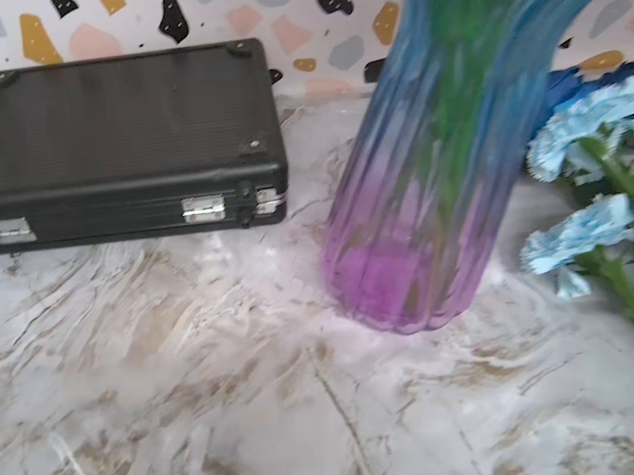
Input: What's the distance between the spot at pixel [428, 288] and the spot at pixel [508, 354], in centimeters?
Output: 8.3 cm
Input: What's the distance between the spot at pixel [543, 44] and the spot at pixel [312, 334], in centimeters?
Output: 19.0 cm
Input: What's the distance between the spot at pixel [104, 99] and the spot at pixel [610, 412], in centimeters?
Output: 43.9 cm
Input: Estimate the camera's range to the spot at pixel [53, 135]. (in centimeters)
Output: 31.9 cm
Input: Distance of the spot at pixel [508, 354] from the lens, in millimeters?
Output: 293 mm
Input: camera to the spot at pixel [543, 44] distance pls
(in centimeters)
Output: 18.4 cm
